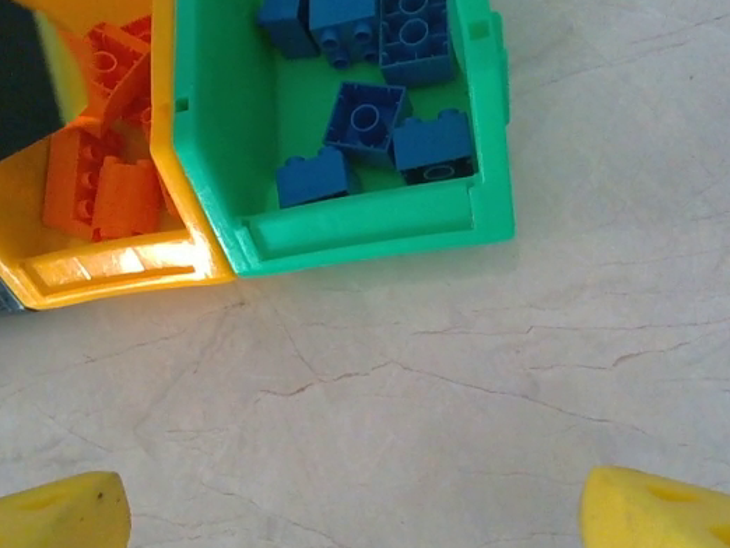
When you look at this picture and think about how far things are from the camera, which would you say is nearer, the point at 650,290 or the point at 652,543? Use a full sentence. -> Comparing the point at 650,290 and the point at 652,543, the smaller distance from the camera belongs to the point at 652,543.
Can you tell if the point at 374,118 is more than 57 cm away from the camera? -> no
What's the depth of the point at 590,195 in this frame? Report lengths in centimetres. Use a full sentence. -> Looking through the camera, the point at 590,195 is about 23.8 cm away.
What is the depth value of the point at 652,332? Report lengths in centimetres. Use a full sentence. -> From the viewpoint of this photo, the point at 652,332 is 21.9 cm away.
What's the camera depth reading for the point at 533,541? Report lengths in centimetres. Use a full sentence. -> Judging by eye, the point at 533,541 is 21.4 cm from the camera.
